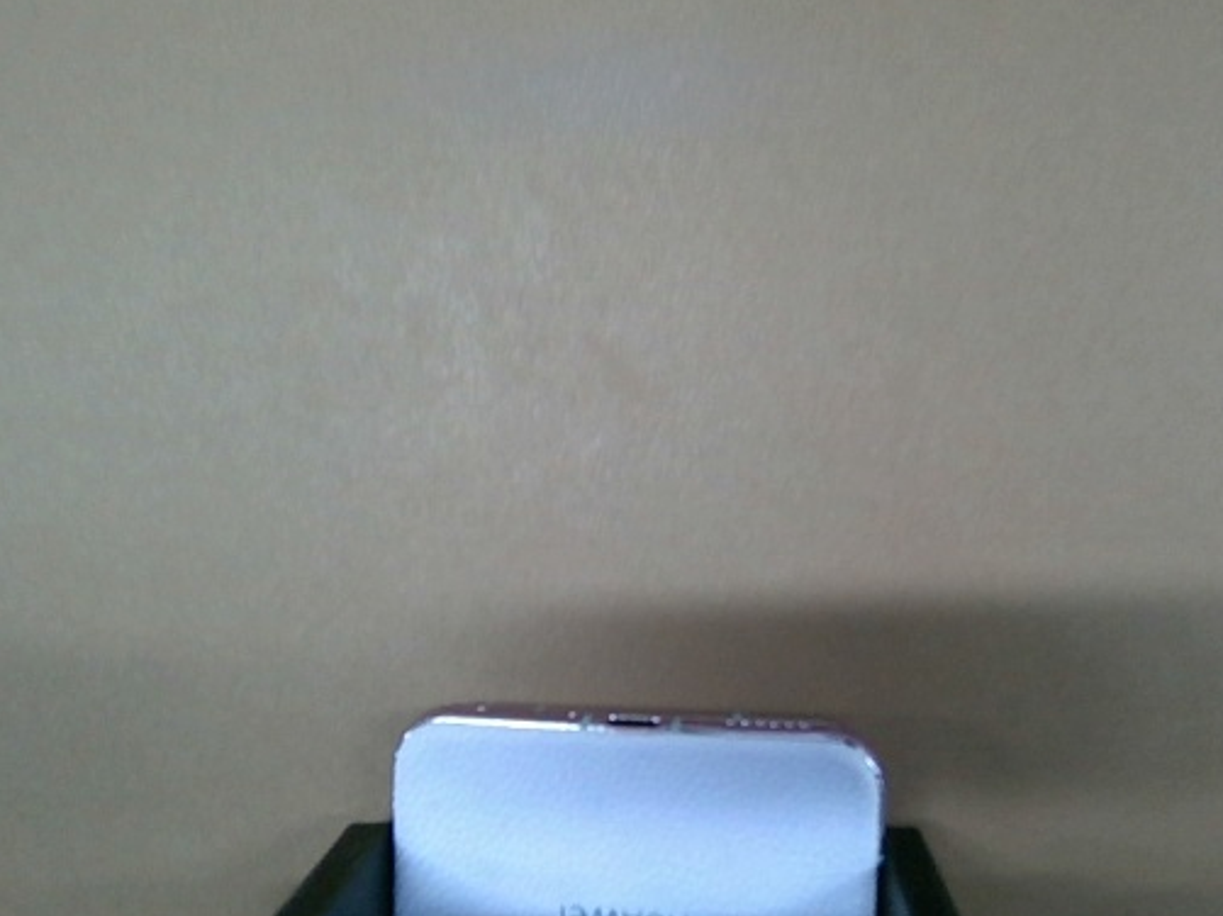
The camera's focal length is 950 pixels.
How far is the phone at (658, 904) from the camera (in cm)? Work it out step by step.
Real size ≈ 7.0 cm
Endpoints: (395, 902), (874, 906)
Apparent size = sqrt((874 - 395)^2 + (906 - 902)^2) = 479 px
Distance = focal length * real size / apparent size = 950 * 7.0 / 479 = 13.9 cm
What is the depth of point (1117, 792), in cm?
15.2
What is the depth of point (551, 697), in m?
0.157
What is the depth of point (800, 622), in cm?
15.5
